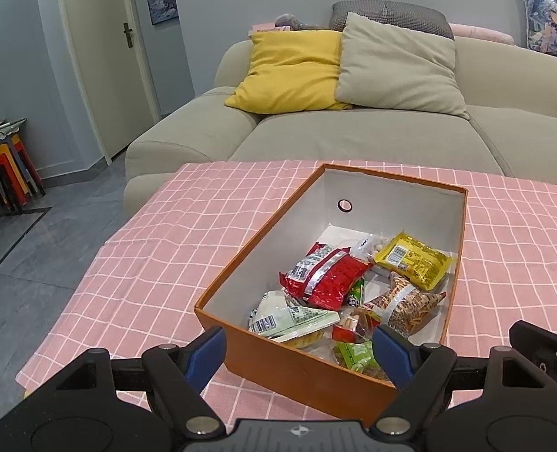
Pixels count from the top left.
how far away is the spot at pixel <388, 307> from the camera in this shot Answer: 318mm
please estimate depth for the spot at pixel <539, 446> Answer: 36mm
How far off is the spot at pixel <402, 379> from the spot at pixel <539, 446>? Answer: 61mm
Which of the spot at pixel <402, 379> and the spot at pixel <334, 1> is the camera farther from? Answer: the spot at pixel <334, 1>
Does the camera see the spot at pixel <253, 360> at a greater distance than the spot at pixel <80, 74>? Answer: no
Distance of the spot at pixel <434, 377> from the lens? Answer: 72mm
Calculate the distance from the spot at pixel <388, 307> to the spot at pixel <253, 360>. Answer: 150mm
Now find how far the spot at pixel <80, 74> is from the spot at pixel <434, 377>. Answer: 2459mm
